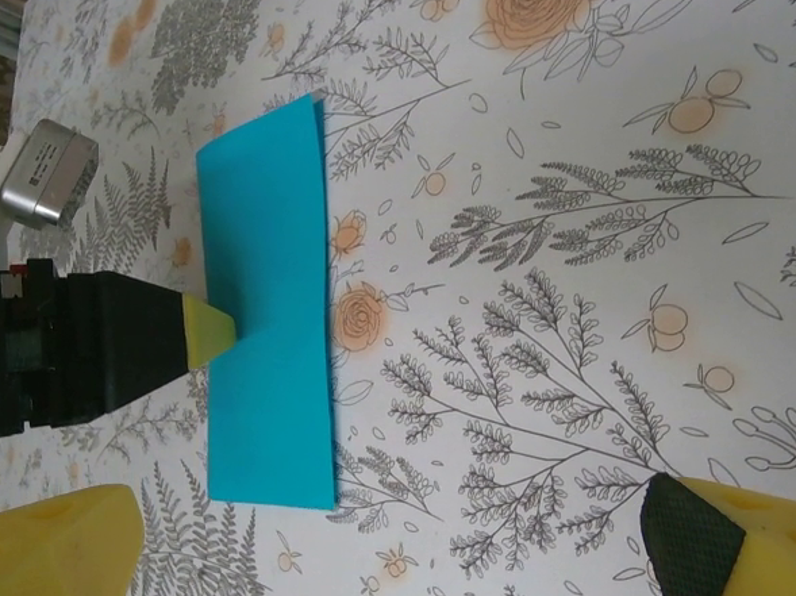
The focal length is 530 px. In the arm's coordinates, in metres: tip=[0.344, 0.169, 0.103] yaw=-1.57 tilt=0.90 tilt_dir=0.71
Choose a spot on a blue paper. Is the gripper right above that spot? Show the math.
Blue paper: pixel (260, 172)
Spot straight below the gripper: (580, 461)
Gap right in the image ≈ -0.154 m
Gap up in the image ≈ 0.141 m
Image right, in the arm's axes = (cos(yaw), sin(yaw)) = (cos(-1.57), sin(-1.57)) = (0.001, -1.000)
Image up, in the arm's axes = (-sin(yaw), cos(yaw)) = (1.000, 0.001)
Move = gap right × image right + gap up × image up = -0.154 × (0.001, -1.000) + 0.141 × (1.000, 0.001) = (0.141, 0.154) m
New position = tip + move = (0.344, 0.169) + (0.141, 0.154) = (0.485, 0.323) m
Length of the move = √(0.141² + 0.154²) = 0.209 m
Lined up (within 0.02 m)? 0.209 ≥ 0.02, so no
